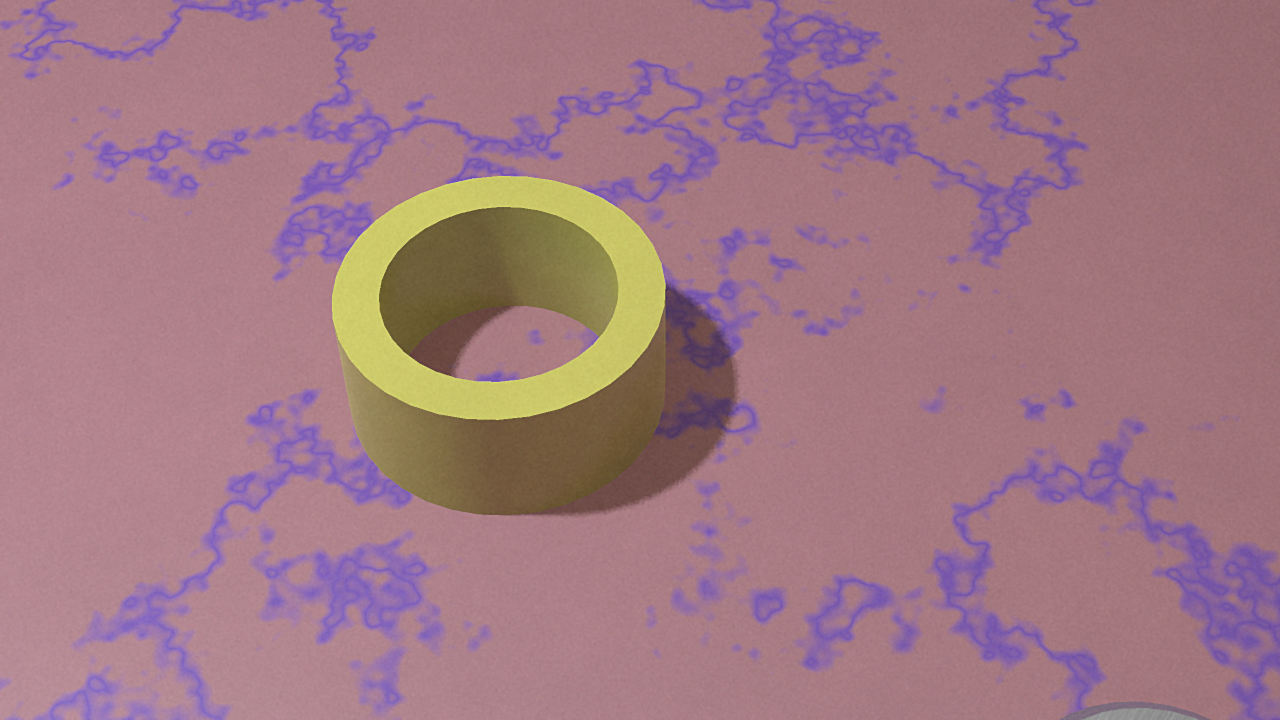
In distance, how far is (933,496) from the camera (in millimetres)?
600

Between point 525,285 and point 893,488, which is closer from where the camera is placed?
point 893,488

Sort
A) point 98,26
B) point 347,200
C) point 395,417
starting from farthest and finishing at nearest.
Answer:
point 98,26, point 347,200, point 395,417

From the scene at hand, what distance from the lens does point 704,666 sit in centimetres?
56.0

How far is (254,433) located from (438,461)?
0.08 m

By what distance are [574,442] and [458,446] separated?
3.6cm

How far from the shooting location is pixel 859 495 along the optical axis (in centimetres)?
60.1

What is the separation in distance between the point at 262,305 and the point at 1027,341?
0.872ft

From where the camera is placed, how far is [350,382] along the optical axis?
591 millimetres

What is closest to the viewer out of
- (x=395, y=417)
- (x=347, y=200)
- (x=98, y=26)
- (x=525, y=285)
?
(x=395, y=417)

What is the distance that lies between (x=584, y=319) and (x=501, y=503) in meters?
0.09

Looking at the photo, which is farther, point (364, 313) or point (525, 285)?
point (525, 285)

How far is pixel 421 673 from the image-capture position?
0.56 metres

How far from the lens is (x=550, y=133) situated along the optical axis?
0.71 meters

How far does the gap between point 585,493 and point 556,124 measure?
17.8 centimetres

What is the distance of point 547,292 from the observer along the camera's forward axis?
0.65 meters

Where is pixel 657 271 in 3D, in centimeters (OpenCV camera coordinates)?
(0.6, -2.8, 60.0)

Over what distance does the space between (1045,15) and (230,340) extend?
13.81 inches

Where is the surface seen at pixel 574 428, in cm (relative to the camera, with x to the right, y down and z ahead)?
(-2.0, 2.1, 57.4)

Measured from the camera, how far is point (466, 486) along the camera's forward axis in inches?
23.11

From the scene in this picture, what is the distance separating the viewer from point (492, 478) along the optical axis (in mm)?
583

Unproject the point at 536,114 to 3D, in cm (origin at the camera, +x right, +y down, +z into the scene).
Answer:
(-4.0, -9.4, 72.2)
